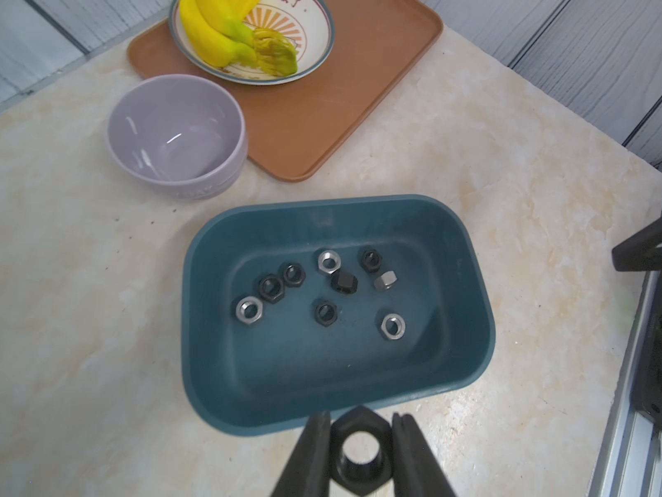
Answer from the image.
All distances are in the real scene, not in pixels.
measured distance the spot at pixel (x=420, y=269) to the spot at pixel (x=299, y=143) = 19.7 cm
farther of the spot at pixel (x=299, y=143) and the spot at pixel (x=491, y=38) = The spot at pixel (x=491, y=38)
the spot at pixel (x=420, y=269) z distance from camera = 30.0 cm
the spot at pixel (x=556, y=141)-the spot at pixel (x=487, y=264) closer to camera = The spot at pixel (x=487, y=264)
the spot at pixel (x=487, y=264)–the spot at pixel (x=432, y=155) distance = 14.7 cm
